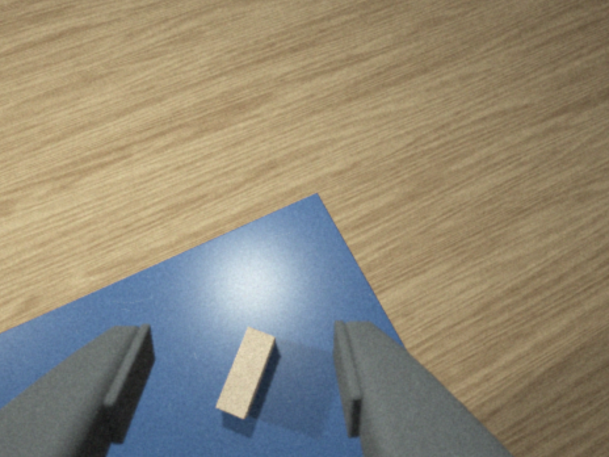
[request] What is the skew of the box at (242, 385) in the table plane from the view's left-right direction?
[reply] 70 deg
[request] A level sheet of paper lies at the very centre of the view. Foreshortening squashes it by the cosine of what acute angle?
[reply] 21 deg
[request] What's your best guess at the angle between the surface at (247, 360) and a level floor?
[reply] 0 deg
